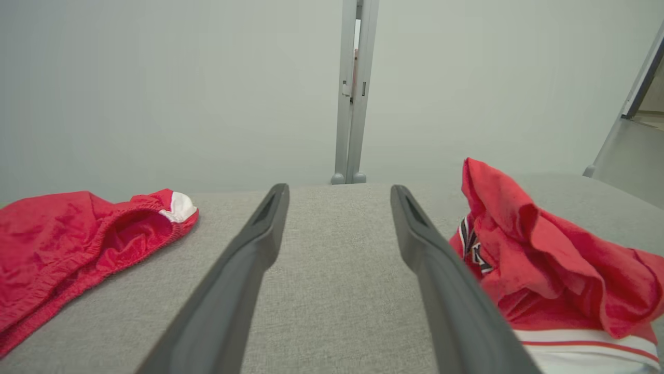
**Question:** From where this photo was taken, how far away is the surface at (69, 347)? Round it.
**Answer:** ~7 inches

**Question:** What's the range from the camera to the surface at (577, 132)? Round it.
**Answer:** ~33 inches

**Question:** Is the surface at (309, 267) farther from the camera than the surface at (176, 152)? Yes or no?
**Answer:** no

